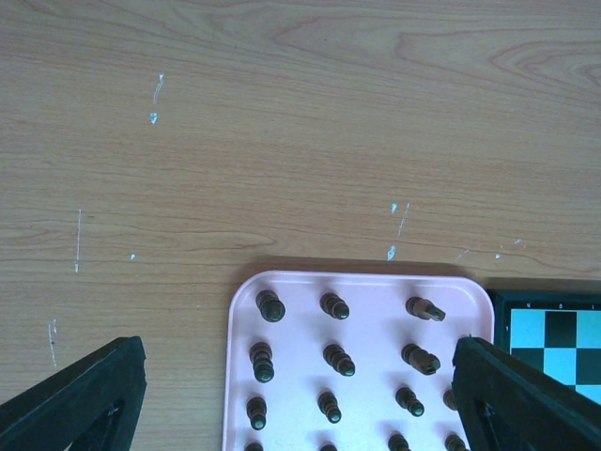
| L/R offset to the tray at 366,291 | Right: 5.5 centimetres |
